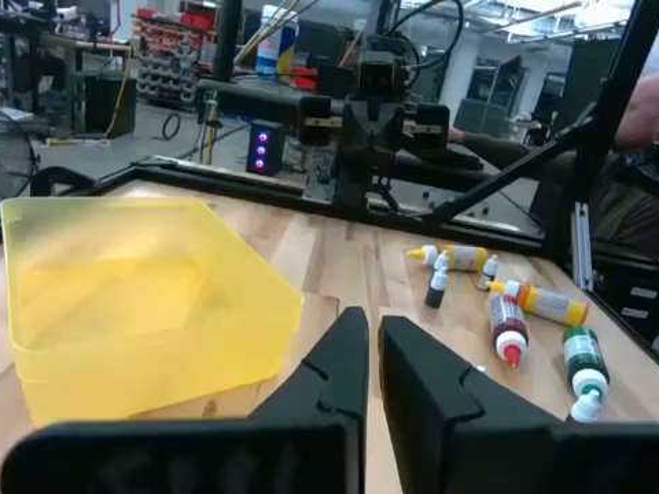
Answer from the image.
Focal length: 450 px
Operator: Point column 275, row 240 nearer to the lens than point column 217, row 297?
Robot: no
Operator: What's the distance from my viewpoint to point column 483, row 349? In cm, please. Digits only.
Robot: 48.3
Operator: Is point column 501, row 401 more distant from the camera than 10 cm?
Robot: no
Operator: What's farther from the viewpoint: point column 109, row 312 or point column 477, row 228?
Robot: point column 477, row 228
Operator: At what distance from the camera does point column 600, row 379 appear? In cm, please. Digits only.
Robot: 40.9
